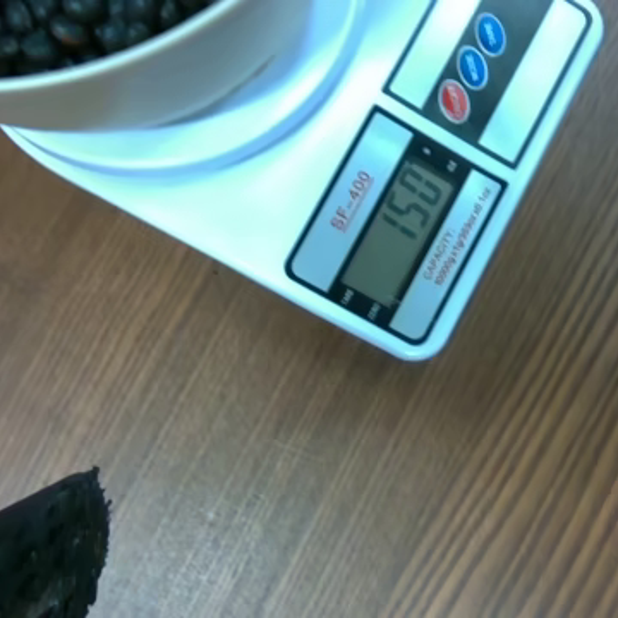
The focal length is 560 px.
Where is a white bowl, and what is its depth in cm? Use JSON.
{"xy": [150, 84], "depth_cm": 12.6}
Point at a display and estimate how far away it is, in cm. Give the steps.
Position in the image: (418, 196)
Edge pixels: (367, 294), (431, 171)
Size in the image = sqrt((431 - 367)^2 + (294 - 171)^2) = 139 px
Actual size: about 5.0 cm
Distance from the camera = focal length * actual size / size in the image = 560 * 5.0 / 139 = 20.1 cm
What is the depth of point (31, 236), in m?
0.214
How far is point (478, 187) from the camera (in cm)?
20.1
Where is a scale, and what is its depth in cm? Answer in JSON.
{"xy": [340, 182], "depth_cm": 19.5}
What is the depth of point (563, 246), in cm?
21.9
